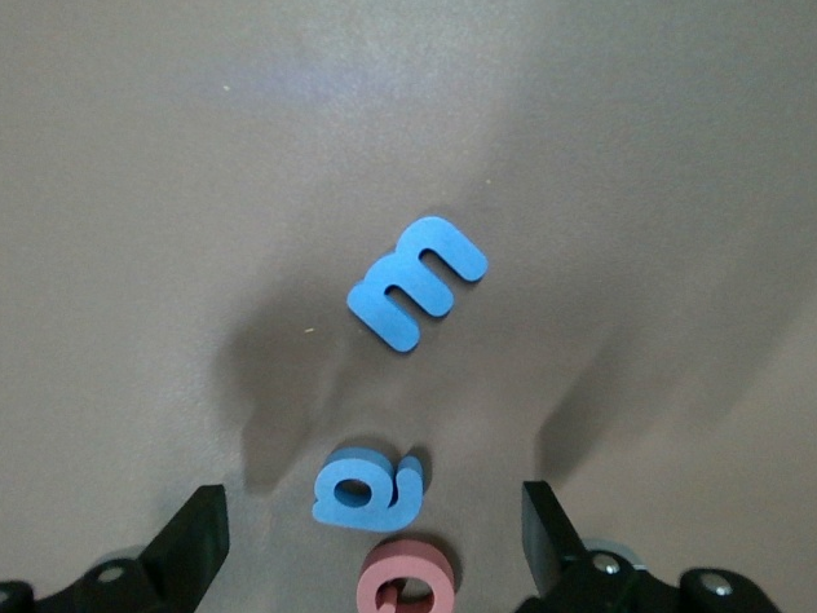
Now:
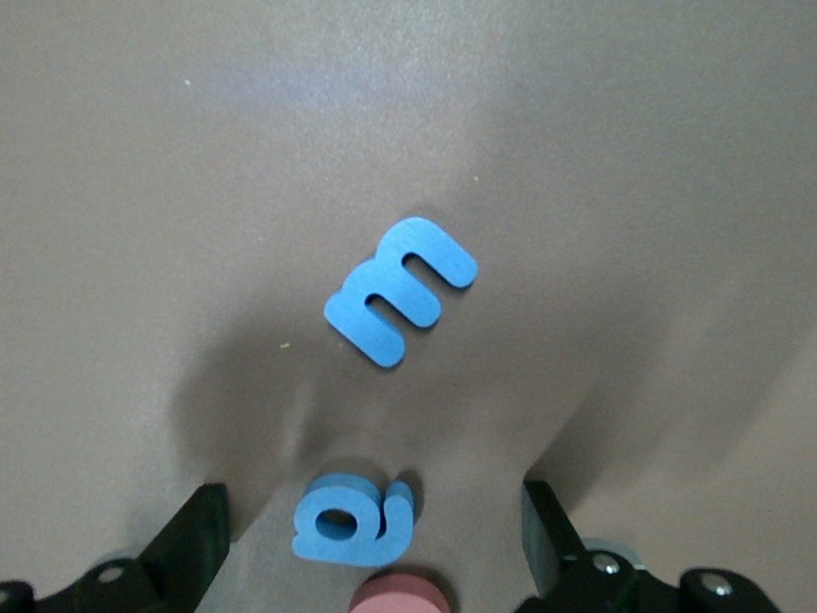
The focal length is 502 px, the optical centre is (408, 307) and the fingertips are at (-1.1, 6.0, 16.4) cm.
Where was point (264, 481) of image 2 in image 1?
[287, 453]
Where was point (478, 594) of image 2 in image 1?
[479, 559]
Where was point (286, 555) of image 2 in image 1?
[305, 520]
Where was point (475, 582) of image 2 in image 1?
[476, 549]
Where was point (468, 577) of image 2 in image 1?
[470, 544]
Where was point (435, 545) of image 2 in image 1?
[441, 514]
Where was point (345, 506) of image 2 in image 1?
[361, 477]
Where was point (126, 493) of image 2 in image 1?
[159, 462]
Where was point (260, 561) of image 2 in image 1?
[281, 526]
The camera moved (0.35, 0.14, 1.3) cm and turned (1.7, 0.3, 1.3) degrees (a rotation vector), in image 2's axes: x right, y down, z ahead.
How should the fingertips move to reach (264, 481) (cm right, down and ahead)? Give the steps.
Match in image 1: (287, 453)
Lens distortion: small
Without the rotation = (287, 453) rotated by (-1.7, -0.3, -1.3) degrees = (287, 472)
Disparity in x = 287 - 264 = 23 px
Pixels from centre = 287 - 408 = -121 px
Depth = (focal length * move right - pixels from centre * move ahead) / disparity = (502 * 0.35 - (-121) * 1.3) / 23 = (175.7 - (-157.3)) / 23 = 333 / 23 = 14.5 cm
Right of the camera = (x - centre x) * depth / focal length = (264 - 408) * 14.5 / 502 = -4.2 cm
Down from the camera = (y - centre y) * depth / focal length = (481 - 307) * 14.5 / 502 = 5.0 cm
From the fingertips = (right, down, depth) - fingertips = (-4.2, 5.0, 14.5) - (-1.1, 6.0, 16.4) = (-3.1, -1.0, -1.9) cm
Would closing now pinch that exact spot? maybe
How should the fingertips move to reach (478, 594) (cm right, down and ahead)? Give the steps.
Match in image 1: (479, 559)
Lens distortion: small
Without the rotation = (479, 559) rotated by (-1.7, -0.3, -1.3) degrees = (483, 576)
Disparity in y = 576 - 594 = -18 px
Pixels from centre = 576 - 307 = 269 px
Depth = (focal length * move down - pixels from centre * move ahead) / disparity = (502 * 0.14 - 269 * 1.3) / (-18) = (70.28 - 349.7) / (-18) = -279.42 / (-18) = 15.5 cm
Right of the camera = (x - centre x) * depth / focal length = (478 - 408) * 15.5 / 502 = 2.2 cm
Down from the camera = (y - centre y) * depth / focal length = (594 - 307) * 15.5 / 502 = 8.9 cm
From the fingertips = (right, down, depth) - fingertips = (2.2, 8.9, 15.5) - (-1.1, 6.0, 16.4) = (3.3, 2.9, -0.9) cm
Would closing now pinch that exact spot? no
